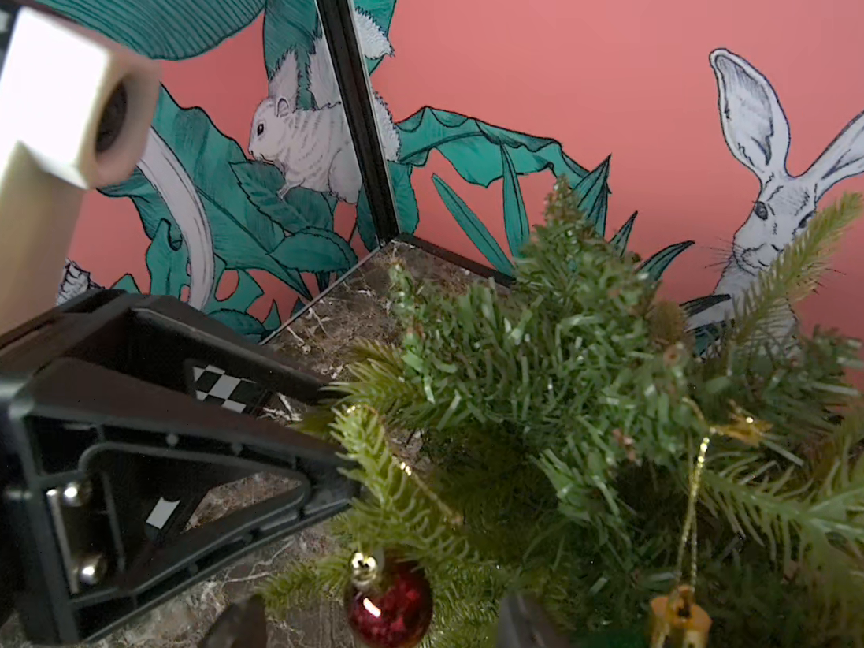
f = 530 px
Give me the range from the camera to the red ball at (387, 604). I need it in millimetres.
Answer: 159 millimetres
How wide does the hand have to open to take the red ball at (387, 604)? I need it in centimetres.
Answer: 2.7 centimetres
